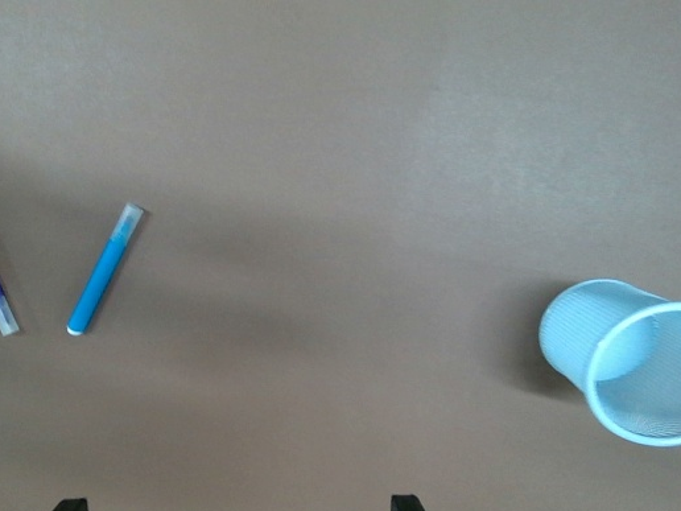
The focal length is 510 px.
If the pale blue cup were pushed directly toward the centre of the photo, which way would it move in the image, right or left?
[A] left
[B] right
A

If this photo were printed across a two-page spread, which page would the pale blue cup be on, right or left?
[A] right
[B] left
A

